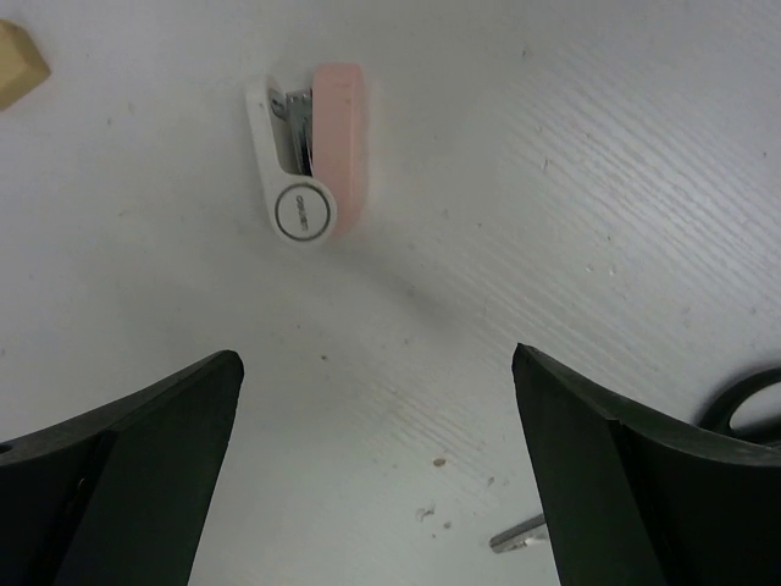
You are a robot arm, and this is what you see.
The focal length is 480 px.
Along the camera's viewing axis, the tan eraser at <22, 66> is 0.19 meters out.
The lateral move that lines the hand up with the tan eraser at <22, 66> is 0.14 meters to the left.
